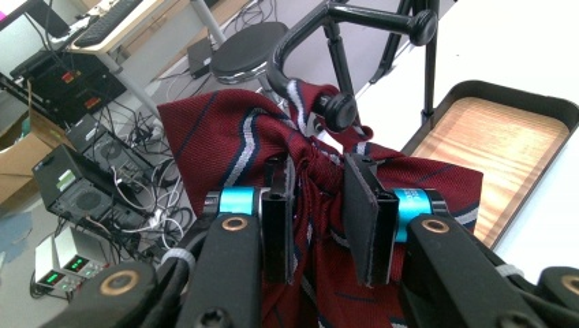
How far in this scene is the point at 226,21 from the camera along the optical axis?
7.992ft

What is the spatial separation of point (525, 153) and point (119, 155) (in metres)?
1.498

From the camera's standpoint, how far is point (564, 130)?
24.4 cm

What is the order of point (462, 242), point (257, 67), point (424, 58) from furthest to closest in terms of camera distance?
point (257, 67) > point (424, 58) > point (462, 242)

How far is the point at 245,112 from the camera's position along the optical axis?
11.1cm

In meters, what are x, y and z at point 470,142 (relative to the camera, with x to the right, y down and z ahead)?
(0.166, -0.020, 0.270)

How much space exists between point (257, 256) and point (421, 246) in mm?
34

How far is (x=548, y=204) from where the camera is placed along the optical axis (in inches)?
8.92

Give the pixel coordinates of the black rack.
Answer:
[381,21]

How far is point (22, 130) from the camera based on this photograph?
5.950 ft

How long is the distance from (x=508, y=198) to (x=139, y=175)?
152.0cm

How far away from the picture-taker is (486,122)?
27.5 centimetres

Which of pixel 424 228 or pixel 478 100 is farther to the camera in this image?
pixel 478 100

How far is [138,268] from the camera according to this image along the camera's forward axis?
59mm

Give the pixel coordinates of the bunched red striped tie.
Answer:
(226, 137)

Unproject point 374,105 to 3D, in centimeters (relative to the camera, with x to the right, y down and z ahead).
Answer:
(10.8, -7.4, 37.8)

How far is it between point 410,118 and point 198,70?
1.937 meters

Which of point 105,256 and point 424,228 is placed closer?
point 424,228

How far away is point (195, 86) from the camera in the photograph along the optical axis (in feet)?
6.425
